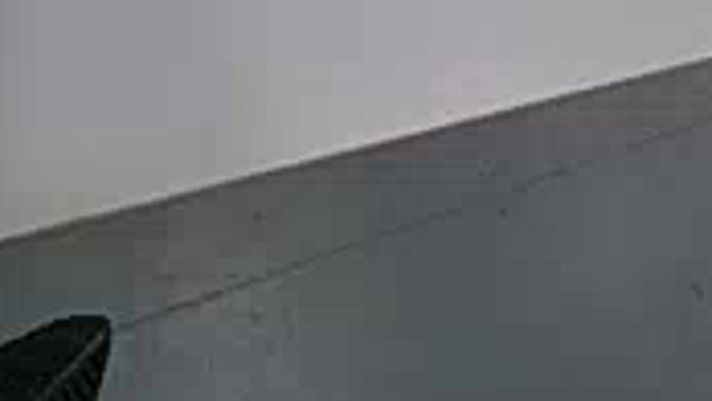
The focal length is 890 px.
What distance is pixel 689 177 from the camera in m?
1.737

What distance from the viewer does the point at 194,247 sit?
115.9 cm

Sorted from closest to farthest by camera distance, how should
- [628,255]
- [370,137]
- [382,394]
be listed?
[370,137] → [382,394] → [628,255]

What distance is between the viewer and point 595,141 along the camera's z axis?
5.247ft

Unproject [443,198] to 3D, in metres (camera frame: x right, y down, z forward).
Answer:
(0.139, -0.005, 1.386)

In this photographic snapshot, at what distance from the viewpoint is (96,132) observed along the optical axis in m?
0.255

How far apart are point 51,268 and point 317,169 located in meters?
0.378

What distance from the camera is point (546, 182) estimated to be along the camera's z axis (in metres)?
1.513

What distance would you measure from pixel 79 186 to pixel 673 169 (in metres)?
1.623

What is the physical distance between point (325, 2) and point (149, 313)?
86.4 cm

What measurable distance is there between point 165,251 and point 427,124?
86.0 centimetres

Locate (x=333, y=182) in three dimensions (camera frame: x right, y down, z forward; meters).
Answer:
(-0.028, -0.029, 1.284)

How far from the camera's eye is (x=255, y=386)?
1170 mm

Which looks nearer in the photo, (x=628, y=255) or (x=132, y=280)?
(x=132, y=280)

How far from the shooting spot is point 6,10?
0.810 feet

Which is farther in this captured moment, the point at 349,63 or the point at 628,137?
the point at 628,137

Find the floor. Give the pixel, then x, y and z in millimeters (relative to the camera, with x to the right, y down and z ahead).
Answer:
[501, 358], at (227, 240, 1391)

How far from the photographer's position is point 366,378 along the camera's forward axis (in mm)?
1256
